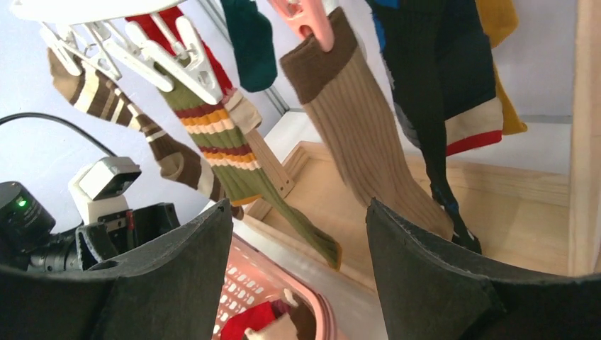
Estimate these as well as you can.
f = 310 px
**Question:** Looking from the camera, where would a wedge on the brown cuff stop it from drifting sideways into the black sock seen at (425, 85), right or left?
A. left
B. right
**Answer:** B.

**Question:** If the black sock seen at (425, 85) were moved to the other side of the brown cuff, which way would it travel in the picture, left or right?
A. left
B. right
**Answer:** A.

